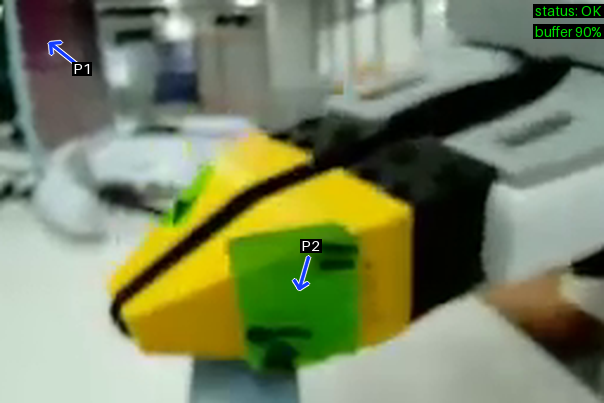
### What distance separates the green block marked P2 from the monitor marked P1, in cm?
51.3 centimeters

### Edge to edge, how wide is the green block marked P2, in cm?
1.9 centimeters

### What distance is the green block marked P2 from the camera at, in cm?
7.6 centimeters

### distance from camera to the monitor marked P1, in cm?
48.9 centimeters

